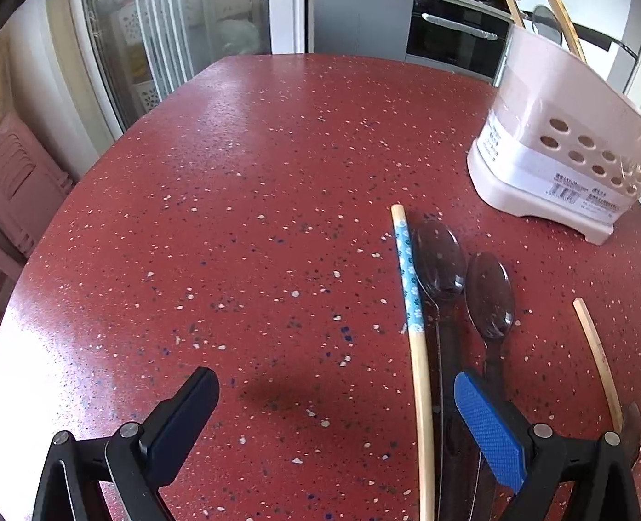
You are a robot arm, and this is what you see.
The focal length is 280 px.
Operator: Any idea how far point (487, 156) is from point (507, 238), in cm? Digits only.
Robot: 6
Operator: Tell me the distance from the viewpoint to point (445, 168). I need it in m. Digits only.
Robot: 0.18
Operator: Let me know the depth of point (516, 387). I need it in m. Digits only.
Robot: 0.09
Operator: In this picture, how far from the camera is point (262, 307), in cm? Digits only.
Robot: 12
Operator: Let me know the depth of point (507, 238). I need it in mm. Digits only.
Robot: 144
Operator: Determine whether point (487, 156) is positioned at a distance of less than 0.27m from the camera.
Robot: Yes
